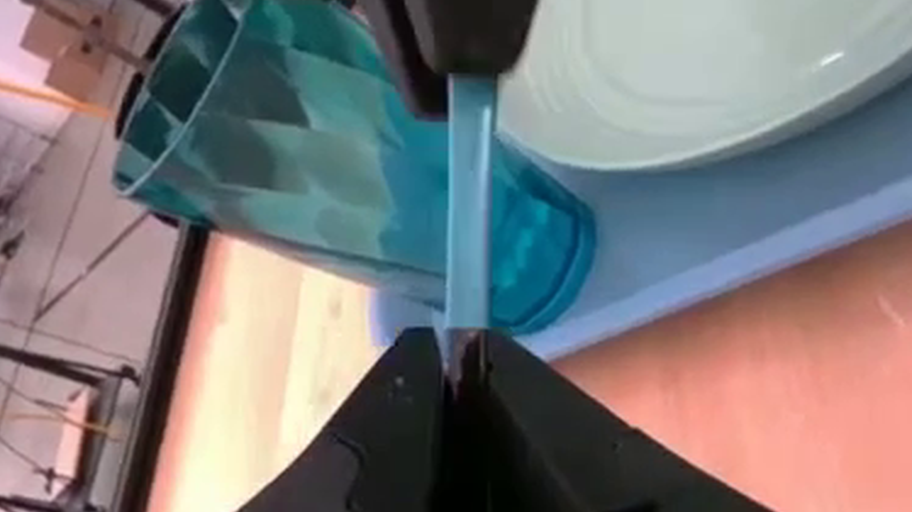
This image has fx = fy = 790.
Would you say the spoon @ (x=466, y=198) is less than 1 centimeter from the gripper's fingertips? no
